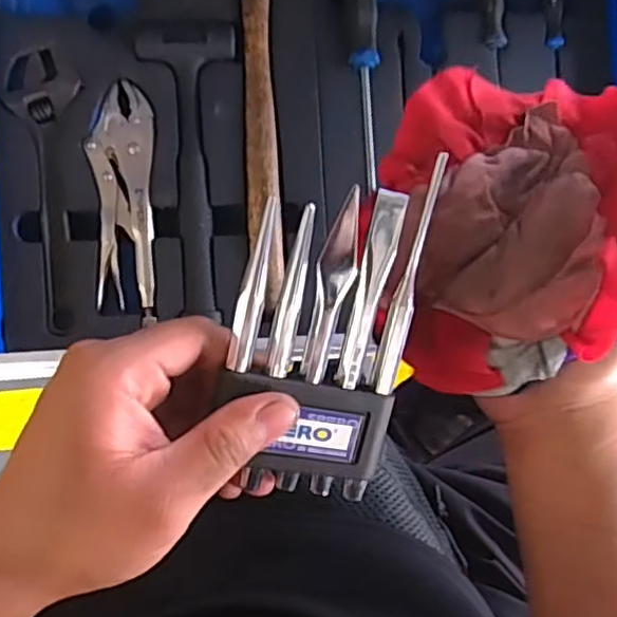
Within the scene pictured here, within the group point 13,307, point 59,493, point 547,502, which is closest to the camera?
point 59,493

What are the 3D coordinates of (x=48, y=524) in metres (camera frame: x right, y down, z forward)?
(-0.091, 0.076, 0.239)

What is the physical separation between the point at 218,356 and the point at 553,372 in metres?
0.14

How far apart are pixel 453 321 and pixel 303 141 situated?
0.36 metres

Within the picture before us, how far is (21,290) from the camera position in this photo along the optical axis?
24.15 inches

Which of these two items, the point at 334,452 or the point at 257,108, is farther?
the point at 257,108

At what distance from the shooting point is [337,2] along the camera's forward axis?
25.72 inches

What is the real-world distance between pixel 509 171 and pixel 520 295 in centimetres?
6.3

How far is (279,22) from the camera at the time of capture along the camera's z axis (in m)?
0.65

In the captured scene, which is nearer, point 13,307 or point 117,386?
point 117,386

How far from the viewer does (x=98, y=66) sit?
638mm

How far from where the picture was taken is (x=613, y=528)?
296mm

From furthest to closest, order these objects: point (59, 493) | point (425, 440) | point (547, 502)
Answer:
1. point (425, 440)
2. point (547, 502)
3. point (59, 493)

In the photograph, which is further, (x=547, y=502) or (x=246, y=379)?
(x=547, y=502)

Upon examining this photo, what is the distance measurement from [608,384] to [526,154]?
4.54 inches

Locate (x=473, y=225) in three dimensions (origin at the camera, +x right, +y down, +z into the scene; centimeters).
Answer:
(7.8, -3.8, 31.7)

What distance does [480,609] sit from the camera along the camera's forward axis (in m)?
0.38

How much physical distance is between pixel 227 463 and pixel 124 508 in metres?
0.04

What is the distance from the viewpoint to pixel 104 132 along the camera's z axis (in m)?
0.64

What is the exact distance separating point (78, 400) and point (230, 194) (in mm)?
412

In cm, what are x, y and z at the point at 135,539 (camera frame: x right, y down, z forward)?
(-6.2, 8.3, 24.1)

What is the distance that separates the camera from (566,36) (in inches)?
26.53

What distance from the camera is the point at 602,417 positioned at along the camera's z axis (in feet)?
0.97
